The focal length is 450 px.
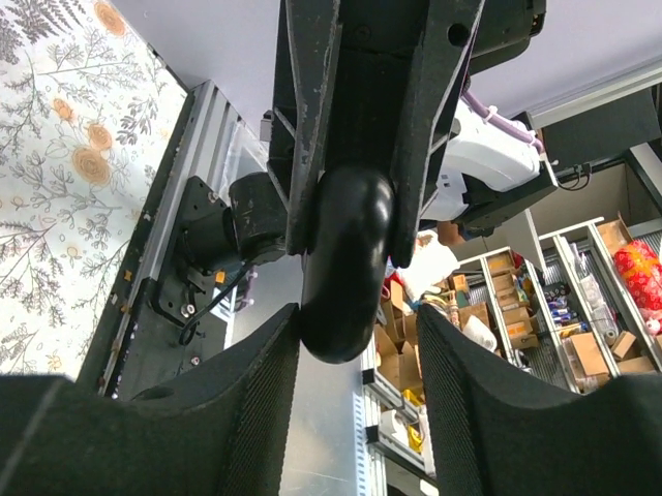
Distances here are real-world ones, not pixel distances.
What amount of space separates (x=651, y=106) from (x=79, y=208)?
3.168 feet

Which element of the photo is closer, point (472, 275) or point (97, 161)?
point (97, 161)

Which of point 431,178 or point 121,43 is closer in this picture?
point 431,178

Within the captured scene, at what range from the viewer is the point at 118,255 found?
17.24 inches

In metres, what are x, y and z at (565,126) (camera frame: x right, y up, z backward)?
(0.469, 0.243, -0.852)

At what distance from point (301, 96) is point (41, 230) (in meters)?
0.33

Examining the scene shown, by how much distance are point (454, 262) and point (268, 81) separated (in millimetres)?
3173

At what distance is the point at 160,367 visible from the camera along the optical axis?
1.425 ft

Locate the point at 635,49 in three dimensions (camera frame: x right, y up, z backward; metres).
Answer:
(0.483, 0.316, -0.665)

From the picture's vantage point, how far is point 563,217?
13.861ft

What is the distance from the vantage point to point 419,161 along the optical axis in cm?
13.1

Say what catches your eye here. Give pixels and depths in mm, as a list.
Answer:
- charging case (343,238): 118 mm

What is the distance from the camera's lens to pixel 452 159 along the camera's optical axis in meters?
0.39

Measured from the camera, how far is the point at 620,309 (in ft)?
11.43

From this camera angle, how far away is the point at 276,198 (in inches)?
17.89

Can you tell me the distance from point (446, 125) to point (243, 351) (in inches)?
4.87

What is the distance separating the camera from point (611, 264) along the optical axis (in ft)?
11.88

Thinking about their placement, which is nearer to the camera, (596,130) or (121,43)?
(121,43)
